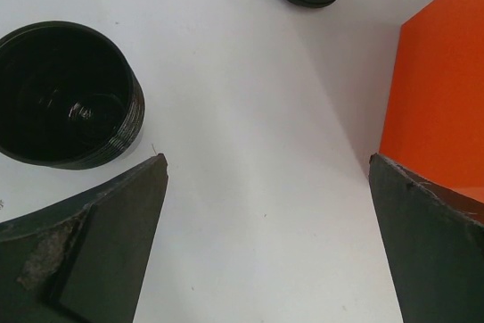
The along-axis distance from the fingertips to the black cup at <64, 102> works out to 12cm.
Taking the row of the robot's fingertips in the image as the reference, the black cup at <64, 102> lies above it.
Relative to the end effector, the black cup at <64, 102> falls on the left.
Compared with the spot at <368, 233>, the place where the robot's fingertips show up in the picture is higher.
